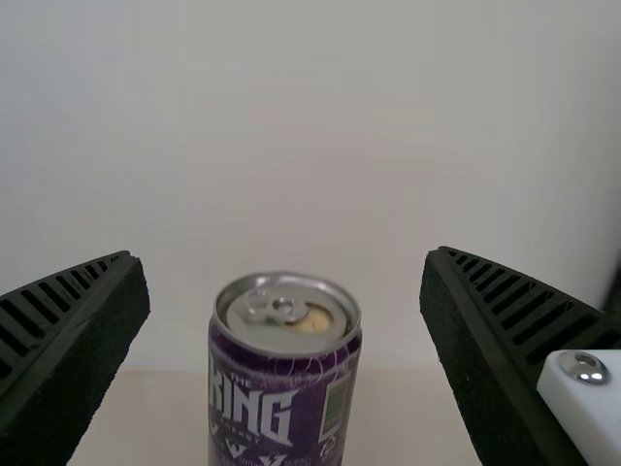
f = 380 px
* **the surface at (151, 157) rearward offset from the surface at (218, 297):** 106 mm
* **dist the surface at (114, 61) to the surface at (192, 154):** 70 mm
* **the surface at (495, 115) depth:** 271 mm
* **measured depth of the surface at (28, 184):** 245 mm
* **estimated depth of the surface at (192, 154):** 252 mm
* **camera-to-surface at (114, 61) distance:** 226 mm
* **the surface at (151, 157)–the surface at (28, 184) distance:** 82 mm
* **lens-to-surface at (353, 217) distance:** 285 mm
